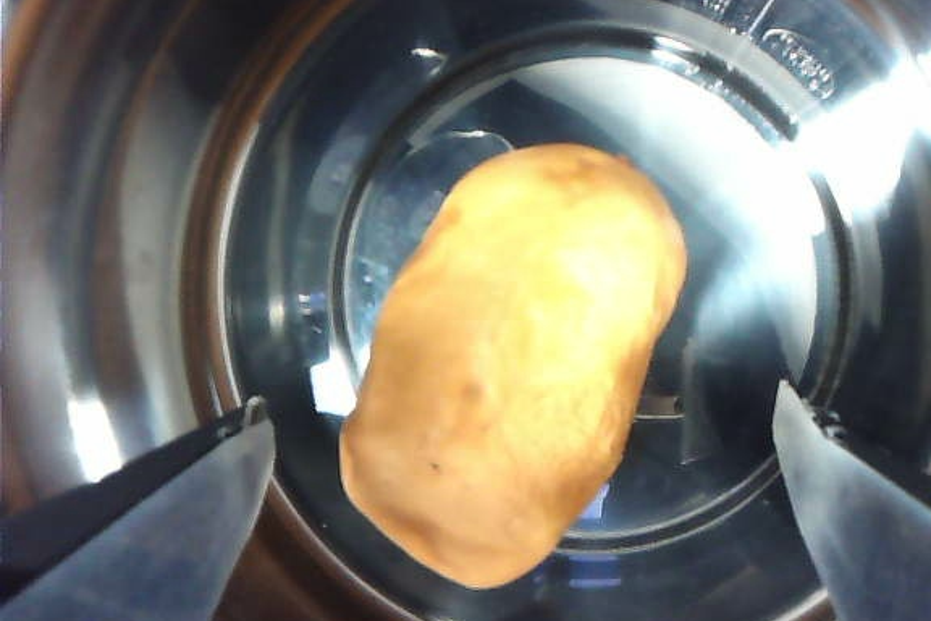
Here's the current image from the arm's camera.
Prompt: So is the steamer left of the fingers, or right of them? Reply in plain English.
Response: Left, no doubt.

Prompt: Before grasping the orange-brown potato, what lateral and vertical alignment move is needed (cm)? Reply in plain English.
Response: Go 0.2cm to the left and 1.4cm up.

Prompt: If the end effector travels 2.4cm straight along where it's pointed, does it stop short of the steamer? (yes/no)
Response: Yes

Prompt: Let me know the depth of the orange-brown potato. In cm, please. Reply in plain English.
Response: It's 12.4cm away.

